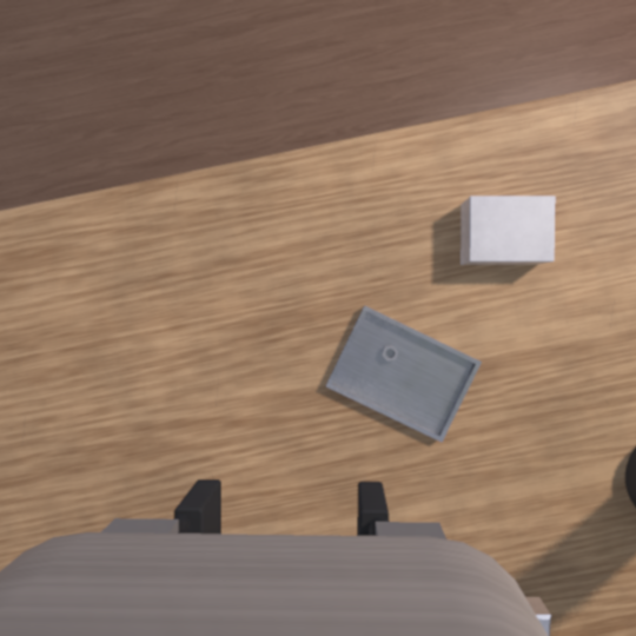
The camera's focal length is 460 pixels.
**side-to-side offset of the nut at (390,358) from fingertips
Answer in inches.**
right by 2.3

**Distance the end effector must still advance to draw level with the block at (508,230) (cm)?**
24.9

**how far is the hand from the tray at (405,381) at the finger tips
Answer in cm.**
28.5

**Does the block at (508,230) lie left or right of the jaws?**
right

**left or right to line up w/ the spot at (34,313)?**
left

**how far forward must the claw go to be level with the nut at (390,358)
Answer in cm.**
26.9

